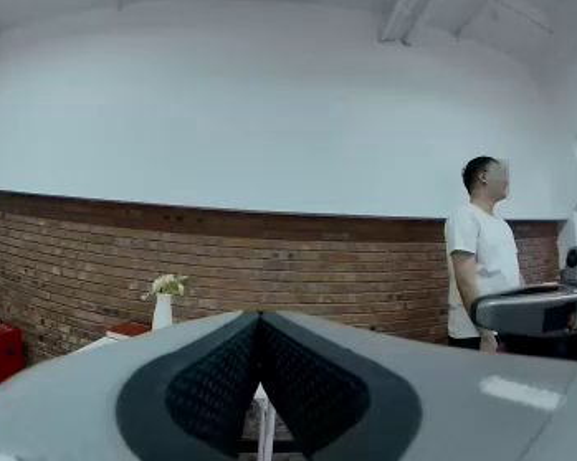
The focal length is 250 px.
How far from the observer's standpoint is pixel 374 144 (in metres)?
1.407

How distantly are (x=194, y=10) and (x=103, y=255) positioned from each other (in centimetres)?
186.0

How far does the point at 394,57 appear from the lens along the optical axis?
1.515m

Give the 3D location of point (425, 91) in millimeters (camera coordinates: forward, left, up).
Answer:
(1517, -999, 935)

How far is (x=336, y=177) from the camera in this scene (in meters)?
1.351

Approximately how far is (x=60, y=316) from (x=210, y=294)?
1.000m

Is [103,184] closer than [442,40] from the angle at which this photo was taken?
Yes

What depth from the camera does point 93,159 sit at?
3.782 ft

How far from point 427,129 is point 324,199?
880 mm

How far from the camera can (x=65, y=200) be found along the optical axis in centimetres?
123.6

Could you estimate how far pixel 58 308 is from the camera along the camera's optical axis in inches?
46.09

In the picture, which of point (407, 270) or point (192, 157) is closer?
point (192, 157)

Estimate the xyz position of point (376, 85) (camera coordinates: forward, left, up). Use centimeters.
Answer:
(145.9, -60.5, 93.3)

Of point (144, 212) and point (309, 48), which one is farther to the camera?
point (309, 48)

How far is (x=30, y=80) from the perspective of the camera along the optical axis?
1.094 metres

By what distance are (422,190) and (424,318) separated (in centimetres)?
77.6

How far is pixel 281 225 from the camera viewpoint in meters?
1.423

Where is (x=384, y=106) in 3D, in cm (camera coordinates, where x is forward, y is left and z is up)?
(144.9, -63.3, 76.8)

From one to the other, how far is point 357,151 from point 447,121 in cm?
77.2

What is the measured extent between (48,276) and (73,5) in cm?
226.1

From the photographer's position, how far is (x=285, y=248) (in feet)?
4.637
